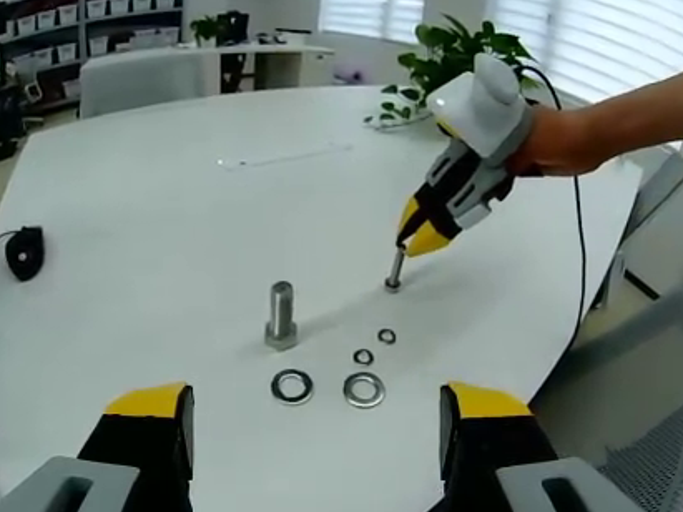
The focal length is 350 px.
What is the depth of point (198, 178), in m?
0.59
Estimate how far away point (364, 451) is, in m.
0.24
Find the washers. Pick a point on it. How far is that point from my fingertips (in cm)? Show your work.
Where the fingertips would meet: at (314, 400), depth ≈ 11.6 cm
Washers: at (293, 388), depth ≈ 28.3 cm
Forward = object depth - fingertip depth = 28.3 - 11.6 = 16.7 cm
Right of the fingertips ≈ -1.3 cm
Down from the fingertips ≈ 7.2 cm
Distance = sqrt(forward^2 + right^2 + down^2) = sqrt(16.7^2 + (-1.3)^2 + 7.2^2) = 18.2 cm
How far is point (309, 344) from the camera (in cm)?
32.3
